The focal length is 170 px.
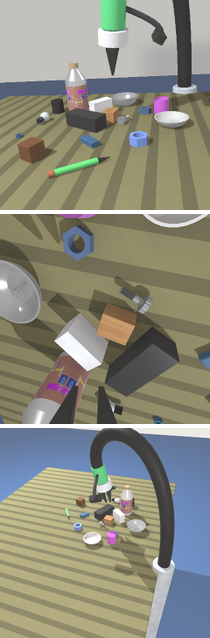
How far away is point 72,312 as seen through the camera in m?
0.264

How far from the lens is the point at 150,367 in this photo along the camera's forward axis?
234 millimetres

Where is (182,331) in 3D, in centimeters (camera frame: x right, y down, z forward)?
(11.1, 1.8, 23.9)

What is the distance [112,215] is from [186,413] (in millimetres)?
366

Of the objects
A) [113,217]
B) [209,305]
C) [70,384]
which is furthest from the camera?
[70,384]

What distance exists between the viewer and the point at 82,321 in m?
0.253

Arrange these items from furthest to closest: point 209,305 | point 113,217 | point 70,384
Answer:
1. point 70,384
2. point 209,305
3. point 113,217

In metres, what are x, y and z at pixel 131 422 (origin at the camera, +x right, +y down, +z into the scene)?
(0.062, 0.241, 0.389)

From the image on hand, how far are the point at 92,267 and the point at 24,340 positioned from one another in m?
0.204

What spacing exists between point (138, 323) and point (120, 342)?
41 mm

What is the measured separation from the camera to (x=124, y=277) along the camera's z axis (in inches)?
8.55

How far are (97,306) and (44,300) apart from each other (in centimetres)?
8.8

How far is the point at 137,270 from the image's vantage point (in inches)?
8.22

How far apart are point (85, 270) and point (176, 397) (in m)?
0.278

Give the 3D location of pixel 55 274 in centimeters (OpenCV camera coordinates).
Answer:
(-7.0, -6.3, 23.6)

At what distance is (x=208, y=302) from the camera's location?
21.0cm

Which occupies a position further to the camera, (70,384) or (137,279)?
(70,384)

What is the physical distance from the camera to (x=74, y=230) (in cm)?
18.5

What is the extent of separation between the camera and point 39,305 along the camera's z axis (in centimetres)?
23.1

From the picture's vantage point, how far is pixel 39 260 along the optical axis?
23.0 centimetres

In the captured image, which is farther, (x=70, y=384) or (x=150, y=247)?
(x=70, y=384)
